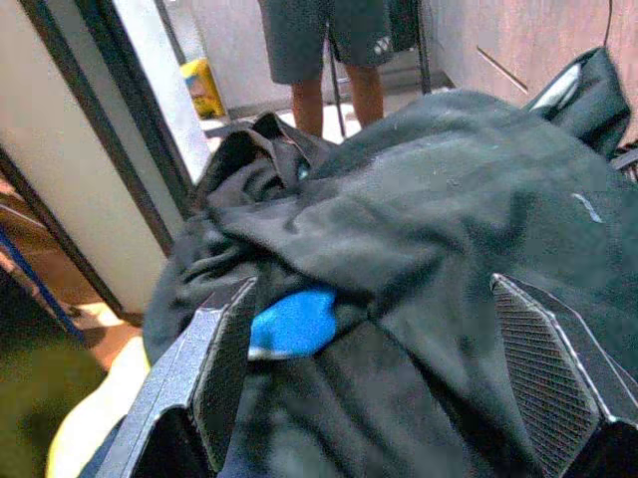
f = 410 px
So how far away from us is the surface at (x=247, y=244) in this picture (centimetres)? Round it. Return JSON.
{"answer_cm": 16}
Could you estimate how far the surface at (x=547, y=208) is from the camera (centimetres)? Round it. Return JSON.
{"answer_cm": 15}
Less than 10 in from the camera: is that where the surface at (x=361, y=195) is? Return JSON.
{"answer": true}
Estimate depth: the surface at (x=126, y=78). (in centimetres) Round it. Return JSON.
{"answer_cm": 82}
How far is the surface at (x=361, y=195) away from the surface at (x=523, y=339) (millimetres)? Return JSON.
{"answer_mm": 79}
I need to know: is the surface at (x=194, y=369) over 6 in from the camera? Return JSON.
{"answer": false}
